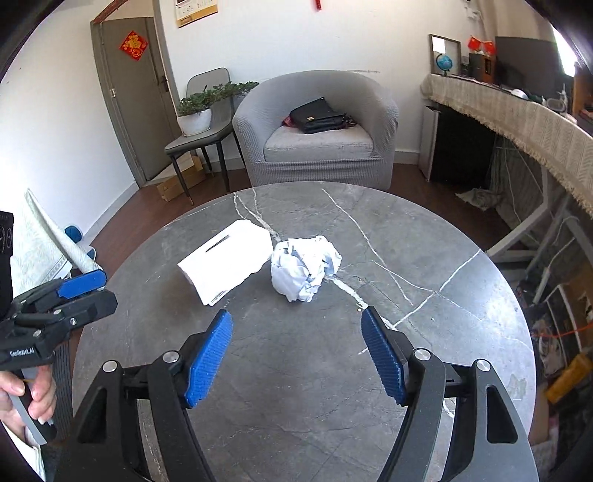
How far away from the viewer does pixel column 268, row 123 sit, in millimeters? 978 mm.
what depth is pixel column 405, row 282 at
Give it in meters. 0.182 m.
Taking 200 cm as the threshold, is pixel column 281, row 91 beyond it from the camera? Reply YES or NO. NO.
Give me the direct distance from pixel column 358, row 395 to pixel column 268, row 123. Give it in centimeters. 112.4 cm.
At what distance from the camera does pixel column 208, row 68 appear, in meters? 1.087 m.
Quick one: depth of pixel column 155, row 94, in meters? 1.711 m.
